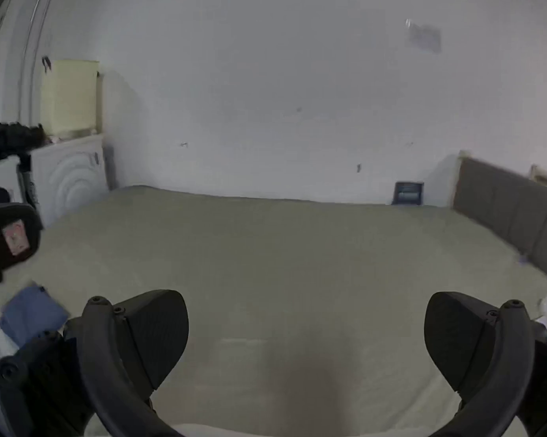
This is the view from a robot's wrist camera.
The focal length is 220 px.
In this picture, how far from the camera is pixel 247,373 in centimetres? 34.2 cm
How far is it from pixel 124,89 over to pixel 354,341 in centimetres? 169.5 cm
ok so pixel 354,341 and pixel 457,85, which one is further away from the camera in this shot Pixel 457,85
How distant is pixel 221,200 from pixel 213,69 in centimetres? 69.1 cm
